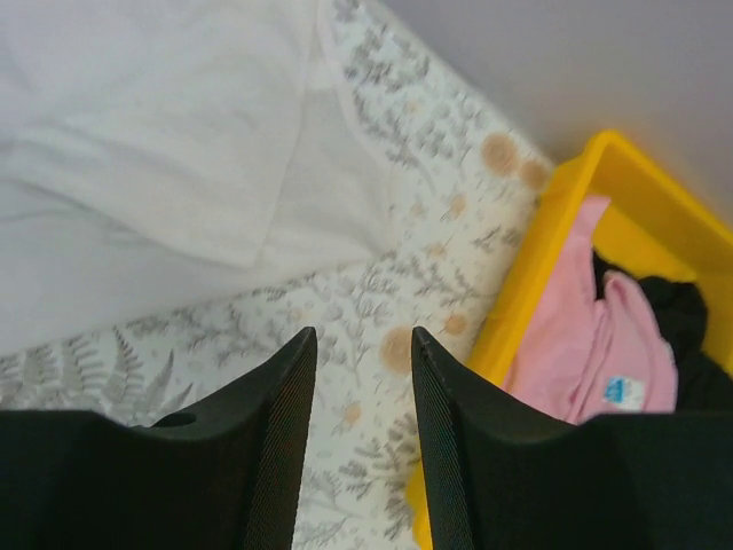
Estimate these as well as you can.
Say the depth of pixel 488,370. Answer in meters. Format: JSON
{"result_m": 0.350}
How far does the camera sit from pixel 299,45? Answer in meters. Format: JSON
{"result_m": 0.357}
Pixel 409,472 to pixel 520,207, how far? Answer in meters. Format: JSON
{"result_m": 0.260}
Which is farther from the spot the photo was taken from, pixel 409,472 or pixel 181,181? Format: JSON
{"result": "pixel 409,472"}
